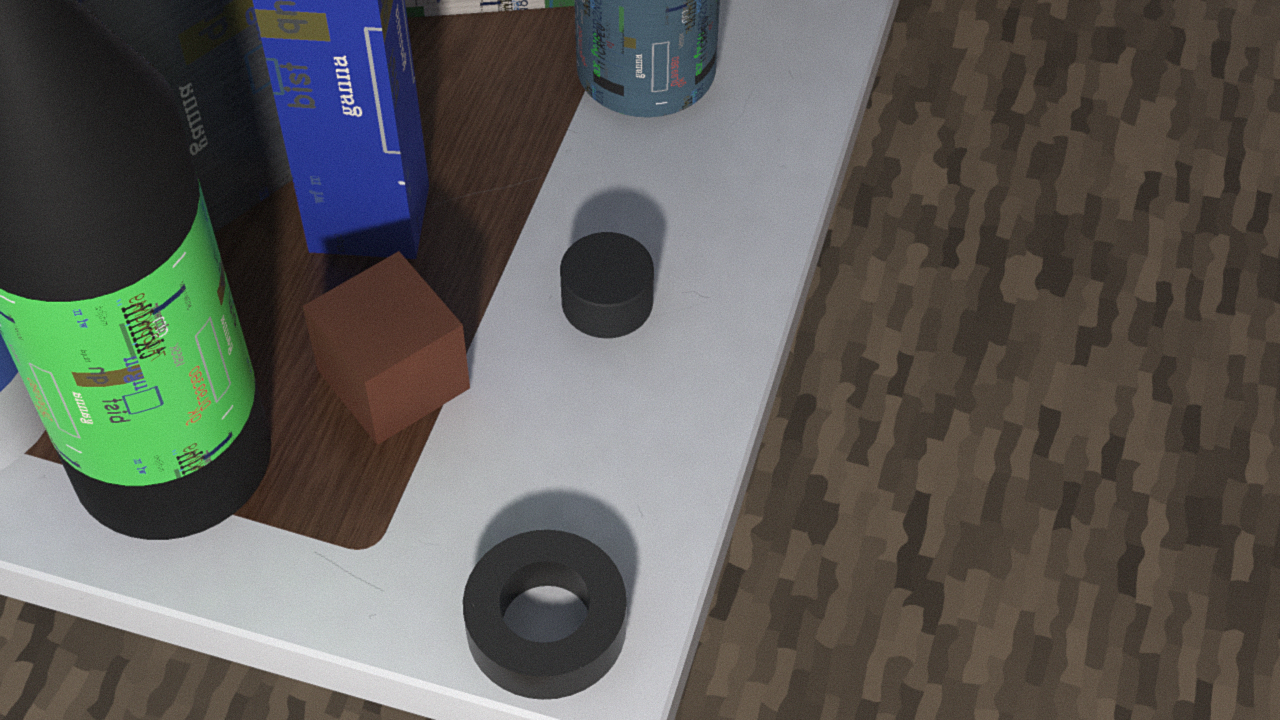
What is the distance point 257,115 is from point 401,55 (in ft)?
0.263

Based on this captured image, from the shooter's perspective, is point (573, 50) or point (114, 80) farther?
point (573, 50)

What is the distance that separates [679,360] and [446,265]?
0.345 ft

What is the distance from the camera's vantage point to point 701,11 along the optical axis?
2.575 feet

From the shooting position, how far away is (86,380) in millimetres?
626

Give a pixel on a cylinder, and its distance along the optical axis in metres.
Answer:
(607,284), 0.754 metres

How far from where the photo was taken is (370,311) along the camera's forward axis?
28.36 inches

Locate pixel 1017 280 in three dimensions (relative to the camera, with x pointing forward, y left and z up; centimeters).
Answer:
(171.0, -33.5, 7.0)

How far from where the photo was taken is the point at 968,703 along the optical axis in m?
1.481

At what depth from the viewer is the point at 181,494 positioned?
2.270ft

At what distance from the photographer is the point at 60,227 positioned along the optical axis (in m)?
0.561

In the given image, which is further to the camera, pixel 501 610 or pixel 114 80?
pixel 501 610

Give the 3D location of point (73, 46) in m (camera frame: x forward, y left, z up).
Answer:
(0.542, 0.159, 0.088)

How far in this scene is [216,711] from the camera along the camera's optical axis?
1.474 m

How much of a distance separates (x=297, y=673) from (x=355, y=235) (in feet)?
0.589

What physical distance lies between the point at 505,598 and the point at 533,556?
0.73 inches

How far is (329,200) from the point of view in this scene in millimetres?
760

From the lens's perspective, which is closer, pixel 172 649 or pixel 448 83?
pixel 448 83
